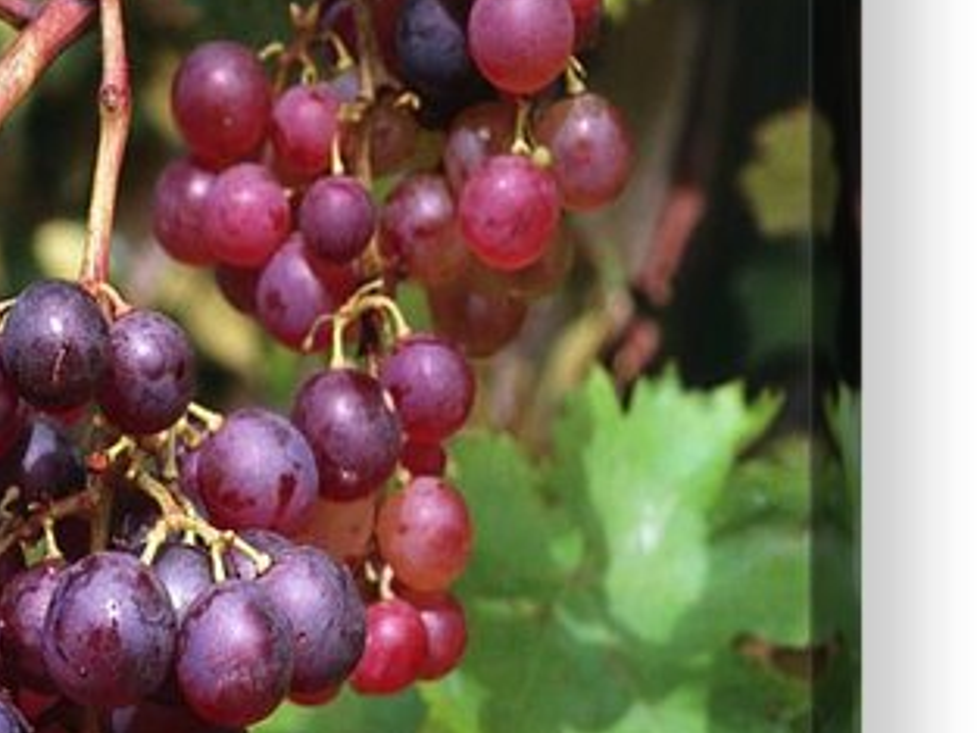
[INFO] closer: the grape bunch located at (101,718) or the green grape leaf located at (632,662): The grape bunch
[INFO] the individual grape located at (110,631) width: 2.0 centimeters
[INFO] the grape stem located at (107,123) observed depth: 74.4 centimeters
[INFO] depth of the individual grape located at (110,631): 71.7 centimeters
